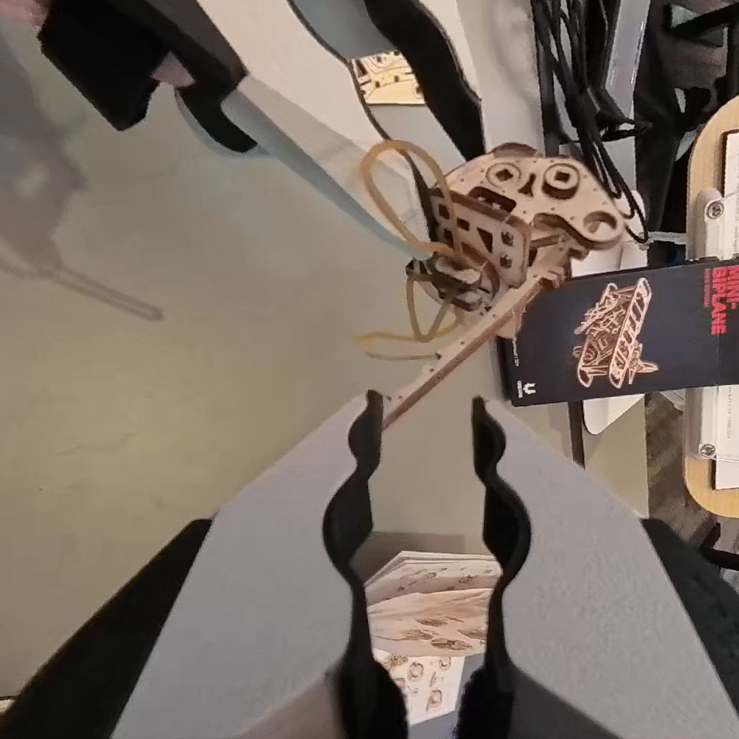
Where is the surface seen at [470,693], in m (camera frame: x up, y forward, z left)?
(-0.270, 0.446, -0.084)

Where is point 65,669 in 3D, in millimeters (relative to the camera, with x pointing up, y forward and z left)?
(-37, 70, 36)

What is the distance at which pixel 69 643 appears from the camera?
0.074 m

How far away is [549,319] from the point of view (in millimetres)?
450

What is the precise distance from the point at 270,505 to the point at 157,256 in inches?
8.89

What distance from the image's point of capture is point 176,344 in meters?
0.301

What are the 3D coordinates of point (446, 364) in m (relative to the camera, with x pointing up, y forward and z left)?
(0.000, 0.160, -0.022)

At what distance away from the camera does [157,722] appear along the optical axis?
6.2 cm

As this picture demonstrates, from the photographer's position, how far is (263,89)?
0.451ft

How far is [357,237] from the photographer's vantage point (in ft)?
1.240

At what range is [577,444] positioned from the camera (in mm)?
581

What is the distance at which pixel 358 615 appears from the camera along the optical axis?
0.074 metres

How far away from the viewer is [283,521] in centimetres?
9.3
